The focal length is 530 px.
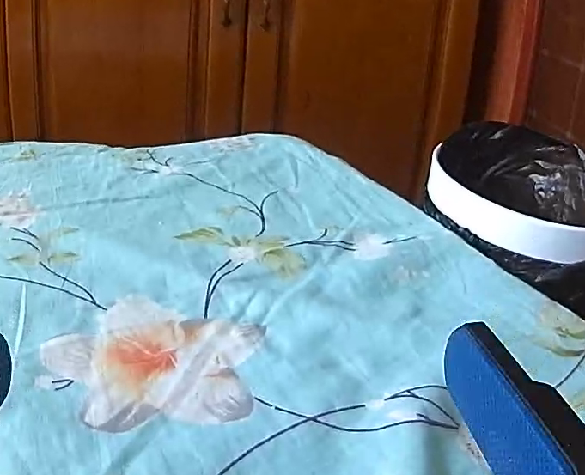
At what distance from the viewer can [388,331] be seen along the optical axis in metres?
0.281

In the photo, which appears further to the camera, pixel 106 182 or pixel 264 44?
pixel 264 44

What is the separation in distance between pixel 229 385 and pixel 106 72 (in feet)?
2.662

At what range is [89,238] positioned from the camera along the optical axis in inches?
13.22

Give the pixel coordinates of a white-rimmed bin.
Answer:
(533,205)

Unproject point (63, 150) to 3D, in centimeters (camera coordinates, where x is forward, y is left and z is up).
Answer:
(48.3, 22.5, 8.3)

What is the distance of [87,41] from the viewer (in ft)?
2.819

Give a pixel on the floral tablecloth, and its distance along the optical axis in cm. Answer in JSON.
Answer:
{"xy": [163, 265], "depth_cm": 31.8}

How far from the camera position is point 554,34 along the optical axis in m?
0.786

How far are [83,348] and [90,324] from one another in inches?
0.77

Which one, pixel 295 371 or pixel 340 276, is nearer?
pixel 295 371

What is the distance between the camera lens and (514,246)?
1.203 ft

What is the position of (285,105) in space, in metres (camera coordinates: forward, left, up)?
(0.971, 0.011, 0.246)

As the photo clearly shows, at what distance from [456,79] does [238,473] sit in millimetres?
949

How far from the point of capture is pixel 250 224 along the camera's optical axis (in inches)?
14.95

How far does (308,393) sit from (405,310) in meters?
0.091

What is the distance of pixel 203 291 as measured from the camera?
0.992 feet

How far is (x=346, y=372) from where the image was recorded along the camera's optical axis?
253 millimetres

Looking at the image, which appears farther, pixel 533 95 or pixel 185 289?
pixel 533 95
